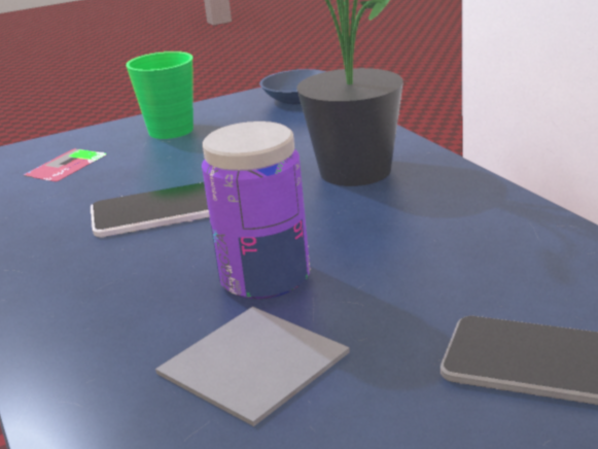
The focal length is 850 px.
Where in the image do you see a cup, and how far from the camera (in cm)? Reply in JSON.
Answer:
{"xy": [165, 93], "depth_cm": 102.9}

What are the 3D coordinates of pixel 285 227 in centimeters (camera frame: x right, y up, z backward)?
(-1.1, -0.2, -67.1)

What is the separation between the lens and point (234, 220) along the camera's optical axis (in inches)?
26.12

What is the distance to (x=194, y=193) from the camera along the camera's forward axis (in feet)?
2.902

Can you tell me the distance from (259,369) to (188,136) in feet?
1.700

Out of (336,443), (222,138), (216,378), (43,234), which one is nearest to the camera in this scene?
(336,443)

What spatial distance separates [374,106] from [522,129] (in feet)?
1.746

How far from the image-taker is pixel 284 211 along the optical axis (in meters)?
0.666

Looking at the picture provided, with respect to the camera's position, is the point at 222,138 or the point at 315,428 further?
the point at 222,138

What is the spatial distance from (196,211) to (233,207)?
0.192 metres

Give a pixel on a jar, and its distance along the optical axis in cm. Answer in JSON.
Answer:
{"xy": [256, 209], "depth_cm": 65.6}

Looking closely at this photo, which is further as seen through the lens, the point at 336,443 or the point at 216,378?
the point at 216,378

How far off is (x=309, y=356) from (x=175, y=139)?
51.5cm

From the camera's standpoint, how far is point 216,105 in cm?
116.5

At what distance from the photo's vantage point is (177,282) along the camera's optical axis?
2.414ft

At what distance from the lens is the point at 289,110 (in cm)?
112.0

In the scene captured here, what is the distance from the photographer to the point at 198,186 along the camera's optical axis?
35.36 inches

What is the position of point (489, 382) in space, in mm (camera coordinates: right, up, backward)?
(128, -106, -564)

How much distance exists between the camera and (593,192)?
118.6cm

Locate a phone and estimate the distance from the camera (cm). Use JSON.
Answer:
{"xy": [567, 364], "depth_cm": 57.0}
